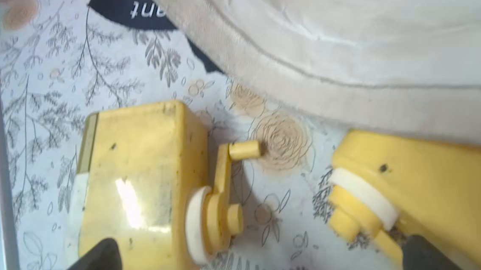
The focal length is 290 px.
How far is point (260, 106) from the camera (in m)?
0.20
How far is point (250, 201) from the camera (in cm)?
17.6
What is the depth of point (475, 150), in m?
0.12
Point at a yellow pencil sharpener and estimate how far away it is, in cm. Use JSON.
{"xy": [144, 200], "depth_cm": 14.0}
